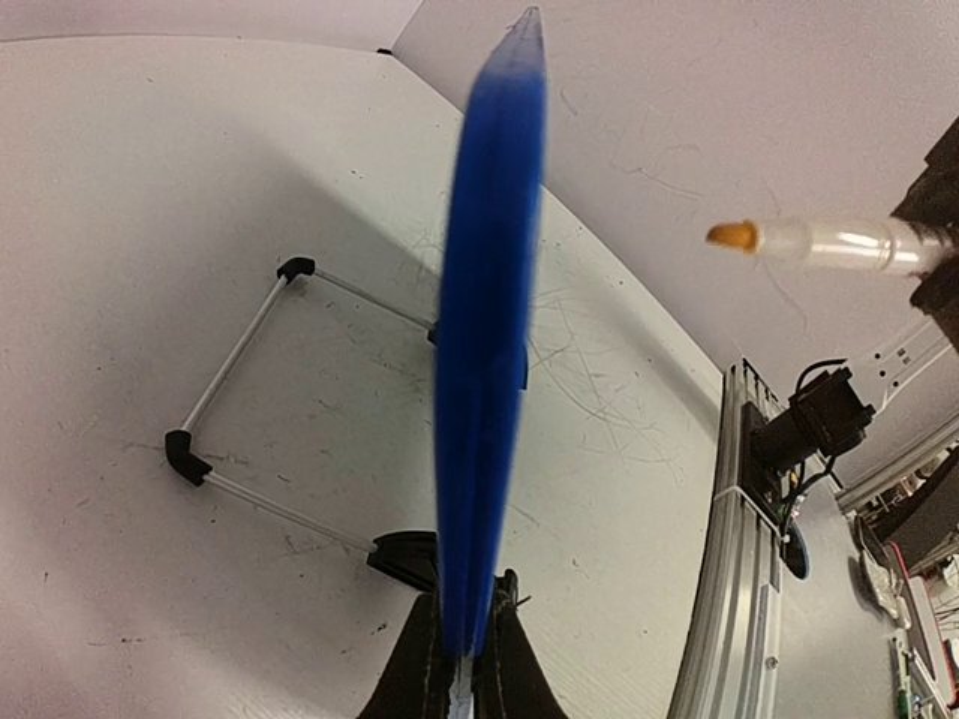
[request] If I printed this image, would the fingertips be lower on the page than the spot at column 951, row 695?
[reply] no
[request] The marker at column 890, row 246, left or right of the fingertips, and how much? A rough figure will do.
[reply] 66 millimeters to the right
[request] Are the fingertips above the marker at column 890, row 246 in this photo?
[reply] no
